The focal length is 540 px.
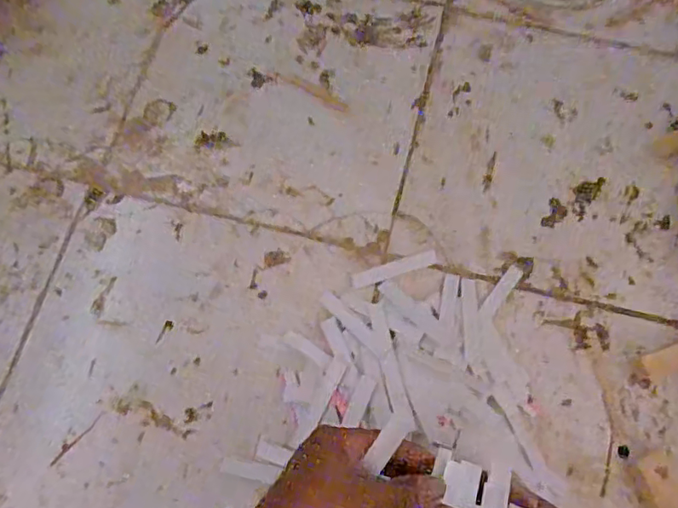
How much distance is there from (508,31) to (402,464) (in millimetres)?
453

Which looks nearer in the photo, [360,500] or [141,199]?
[360,500]

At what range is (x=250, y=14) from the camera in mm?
594

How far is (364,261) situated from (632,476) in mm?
286

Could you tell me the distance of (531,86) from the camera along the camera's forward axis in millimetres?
561

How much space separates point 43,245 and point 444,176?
15.17 inches

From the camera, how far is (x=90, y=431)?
1.507ft

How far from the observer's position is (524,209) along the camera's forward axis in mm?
521

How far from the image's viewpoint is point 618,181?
52.9cm

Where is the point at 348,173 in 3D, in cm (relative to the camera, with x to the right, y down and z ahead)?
(1.0, -7.9, 53.5)

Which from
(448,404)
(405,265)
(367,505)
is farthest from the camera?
(405,265)

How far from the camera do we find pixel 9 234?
0.509m

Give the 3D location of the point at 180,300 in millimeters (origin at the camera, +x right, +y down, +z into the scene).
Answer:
(-144, 42, 494)

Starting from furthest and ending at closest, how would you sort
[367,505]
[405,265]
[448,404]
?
1. [405,265]
2. [448,404]
3. [367,505]

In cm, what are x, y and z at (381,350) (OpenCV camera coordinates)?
(3.6, 8.2, 46.2)

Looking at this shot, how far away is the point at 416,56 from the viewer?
22.39 inches

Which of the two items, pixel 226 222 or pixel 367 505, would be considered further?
pixel 226 222

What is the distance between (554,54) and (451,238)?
0.772 feet

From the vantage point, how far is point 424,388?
44.8cm

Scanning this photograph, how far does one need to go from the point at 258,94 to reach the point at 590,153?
34.0 centimetres

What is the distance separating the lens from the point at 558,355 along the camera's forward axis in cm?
47.6

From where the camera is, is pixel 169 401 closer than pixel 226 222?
Yes

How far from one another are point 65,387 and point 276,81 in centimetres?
35.2
